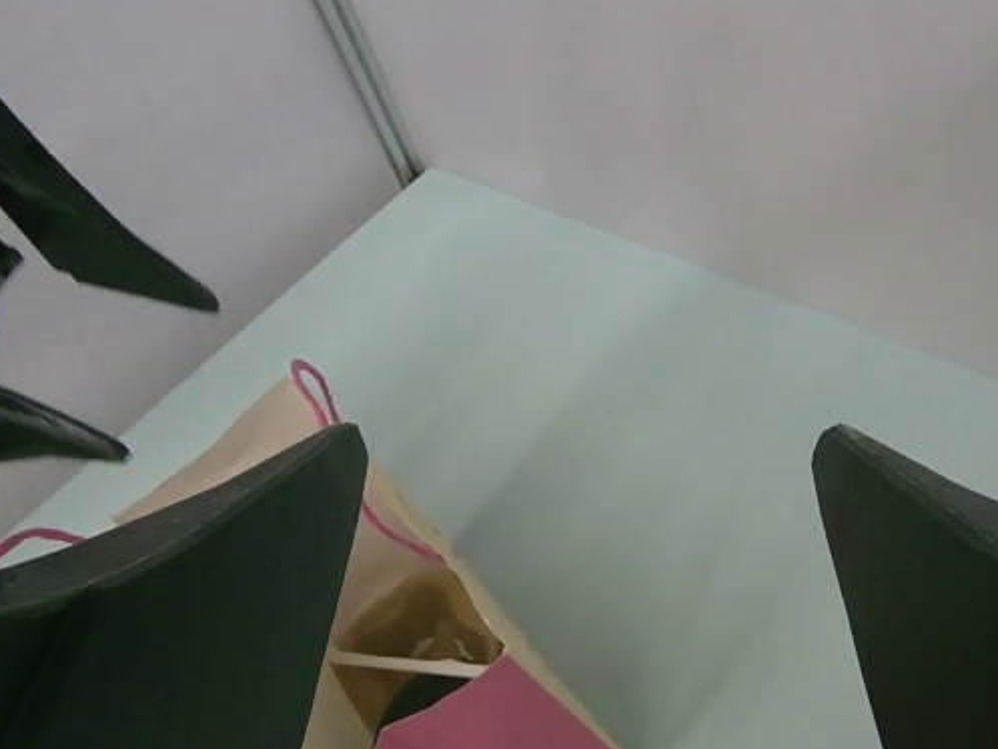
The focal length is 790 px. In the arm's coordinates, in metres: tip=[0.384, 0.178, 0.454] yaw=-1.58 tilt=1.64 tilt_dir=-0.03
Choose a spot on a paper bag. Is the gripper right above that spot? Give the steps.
Paper bag: pixel (457, 727)
Where the gripper would land: below the picture
Gap right in the picture ≈ -0.091 m
Gap up in the picture ≈ 0.009 m
Picture right, in the arm's axes = (cos(yaw), sin(yaw)) = (cos(-1.58), sin(-1.58)) = (-0.009, -1.000)
Picture up, in the arm's axes = (-sin(yaw), cos(yaw)) = (1.000, -0.009)
Move = gap right · picture right + gap up · picture up = -0.091 · (-0.009, -1.000) + 0.009 · (1.000, -0.009) = (0.010, 0.091) m
New position = tip + move = (0.384, 0.178) + (0.010, 0.091) = (0.394, 0.269) m
Distance to move = √(0.010² + 0.091²) = 0.092 m
Lined up (within 0.02 m)? 0.092 ≥ 0.02, so no
